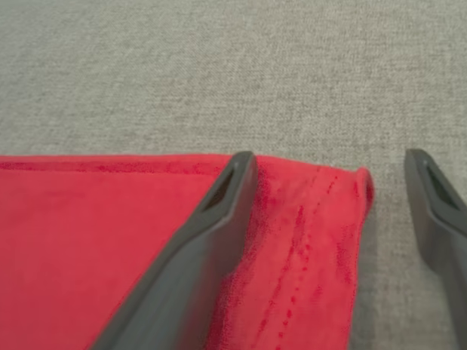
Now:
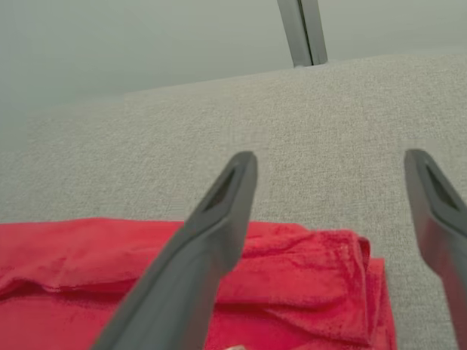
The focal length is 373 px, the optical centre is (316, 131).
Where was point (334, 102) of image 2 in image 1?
[307, 20]
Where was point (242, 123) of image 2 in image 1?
[115, 55]
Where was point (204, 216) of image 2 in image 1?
on the gripper
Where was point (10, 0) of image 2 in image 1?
out of view
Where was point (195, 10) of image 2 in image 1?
out of view
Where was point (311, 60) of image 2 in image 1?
out of view
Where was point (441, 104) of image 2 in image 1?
out of view
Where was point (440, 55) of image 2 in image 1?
out of view
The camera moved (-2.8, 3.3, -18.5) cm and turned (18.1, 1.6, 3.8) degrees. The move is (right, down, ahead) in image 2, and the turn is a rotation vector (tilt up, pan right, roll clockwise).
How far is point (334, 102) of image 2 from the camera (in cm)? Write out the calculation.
Match in image 1: (307, 20)
Lens distortion: small
With the camera's turn undone = (307, 20) rotated by (-18.1, -1.6, -3.8) degrees = (294, 142)
Disparity in x = 294 - 334 = -40 px
Pixels from centre = 294 - 316 = -22 px
Depth = (focal length × move right - pixels from centre × move ahead) / disparity = (373 × (-2.8) - (-22) × (-18.5)) / (-40) = (-1044.4 - 407) / (-40) = -1451.4 / (-40) = 36.3 cm
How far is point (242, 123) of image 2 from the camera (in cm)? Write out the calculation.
Match in image 1: (115, 55)
Lens distortion: small
With the camera's turn undone = (115, 55) rotated by (-18.1, -1.6, -3.8) degrees = (102, 188)
Disparity in x = 102 - 242 = -140 px
Pixels from centre = 102 - 316 = -214 px
Depth = (focal length × move right - pixels from centre × move ahead) / disparity = (373 × (-2.8) - (-214) × (-18.5)) / (-140) = (-1044.4 - 3959) / (-140) = -5003.4 / (-140) = 35.7 cm
